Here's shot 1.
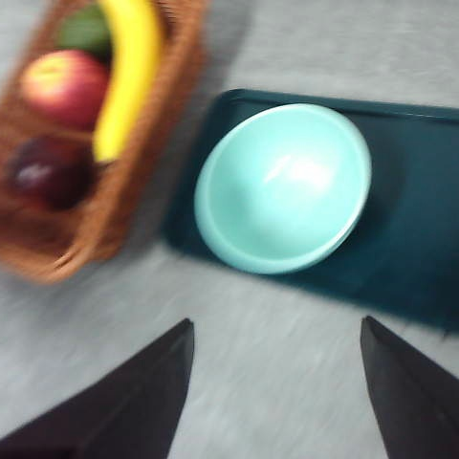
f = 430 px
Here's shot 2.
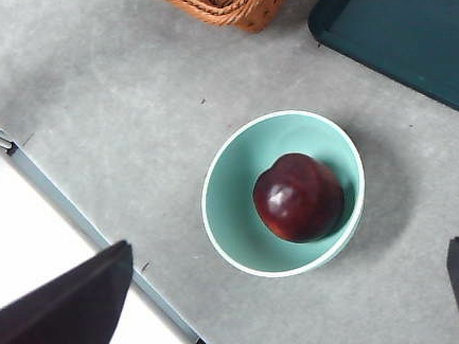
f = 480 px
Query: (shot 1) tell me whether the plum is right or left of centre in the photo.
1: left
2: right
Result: 1: left
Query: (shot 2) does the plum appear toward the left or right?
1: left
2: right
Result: 2: right
